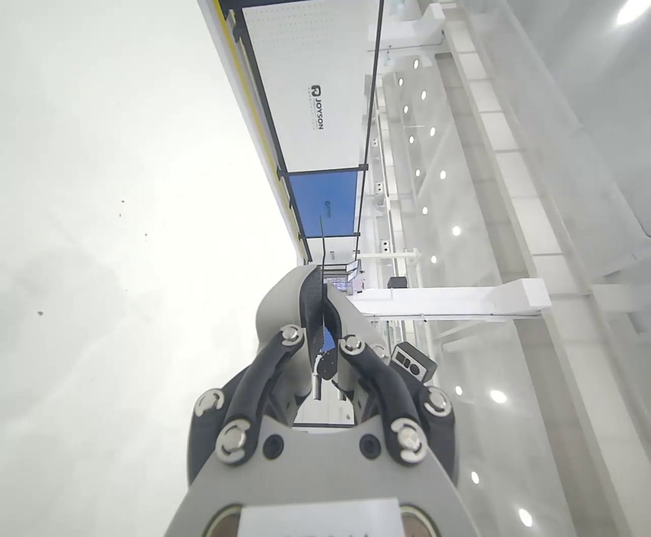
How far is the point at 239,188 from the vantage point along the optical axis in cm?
37.9

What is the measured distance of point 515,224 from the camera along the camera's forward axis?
12.157 ft

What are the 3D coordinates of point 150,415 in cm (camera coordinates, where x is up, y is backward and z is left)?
(-11.2, -19.2, 14.7)

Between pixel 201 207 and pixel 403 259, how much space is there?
20.742ft

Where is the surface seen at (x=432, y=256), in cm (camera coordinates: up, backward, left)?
(66.9, -563.2, -271.3)

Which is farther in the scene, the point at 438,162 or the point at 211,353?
the point at 438,162

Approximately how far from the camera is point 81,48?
0.14 m

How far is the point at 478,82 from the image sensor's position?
4.29m

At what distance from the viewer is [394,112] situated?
6.70 m

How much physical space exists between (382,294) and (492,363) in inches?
90.60

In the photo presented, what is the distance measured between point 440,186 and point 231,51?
17.269 ft

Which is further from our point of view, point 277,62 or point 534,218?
point 534,218

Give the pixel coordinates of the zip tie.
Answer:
(322, 243)

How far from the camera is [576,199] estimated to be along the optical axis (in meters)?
3.19

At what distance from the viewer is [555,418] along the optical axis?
9.864ft

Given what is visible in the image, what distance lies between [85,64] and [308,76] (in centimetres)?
222.8

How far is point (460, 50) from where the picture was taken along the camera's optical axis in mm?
4497

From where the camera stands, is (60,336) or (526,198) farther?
(526,198)
